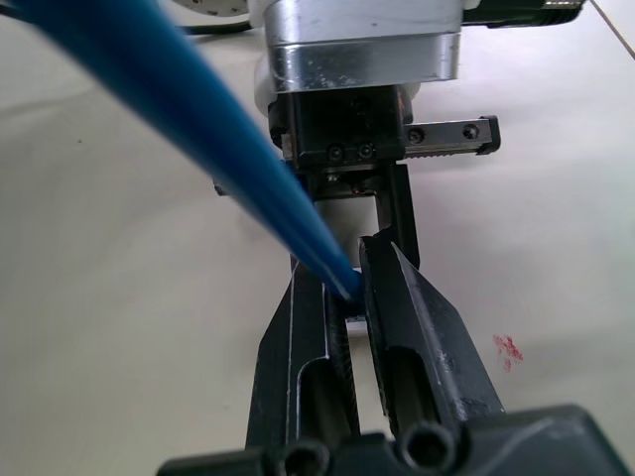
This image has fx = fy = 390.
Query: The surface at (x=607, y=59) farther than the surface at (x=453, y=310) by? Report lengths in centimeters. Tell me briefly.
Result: Roughly 16.4 centimeters.
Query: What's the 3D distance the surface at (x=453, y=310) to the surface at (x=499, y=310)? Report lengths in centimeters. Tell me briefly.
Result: It comes to 12.3 centimeters.
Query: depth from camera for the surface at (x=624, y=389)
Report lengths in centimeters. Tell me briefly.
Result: Around 16.6 centimeters.
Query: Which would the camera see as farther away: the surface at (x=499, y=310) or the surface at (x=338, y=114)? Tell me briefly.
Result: The surface at (x=499, y=310) is further.
